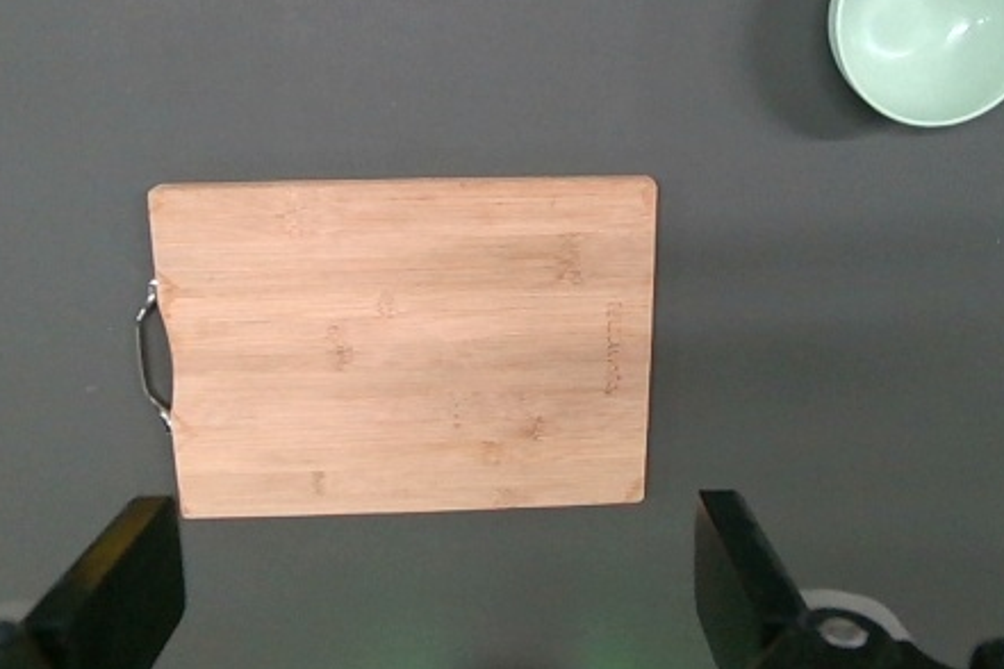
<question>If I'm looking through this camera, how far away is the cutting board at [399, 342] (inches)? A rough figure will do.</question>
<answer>Looks like 24 in.</answer>
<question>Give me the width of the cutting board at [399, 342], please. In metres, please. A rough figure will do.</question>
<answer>0.33 m or so.</answer>
